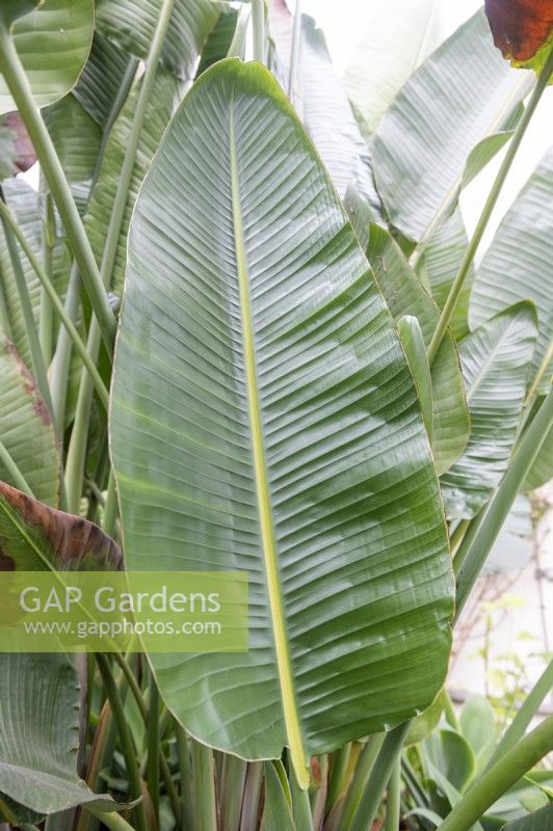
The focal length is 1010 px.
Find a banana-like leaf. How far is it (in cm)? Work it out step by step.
Position in the image: (278, 433)
Edge pixels: (210, 70), (330, 745)
Size in the image = √((330 - 210)² + (745 - 70)²) = 686 px
True size ≈ 82.6 cm
Distance from the camera = focal length · true size / size in the image = 1010 · 82.6 / 686 = 121.6 cm
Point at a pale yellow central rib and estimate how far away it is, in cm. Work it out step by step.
Position in the image: (261, 493)
Edge pixels: (230, 125), (303, 784)
Size in the image = √((303 - 230)² + (784 - 125)²) = 663 px
True size ≈ 80.3 cm
Distance from the camera = focal length · true size / size in the image = 1010 · 80.3 / 663 = 122.3 cm
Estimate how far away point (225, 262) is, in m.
1.28
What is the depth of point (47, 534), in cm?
128.6
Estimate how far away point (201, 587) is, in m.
1.17
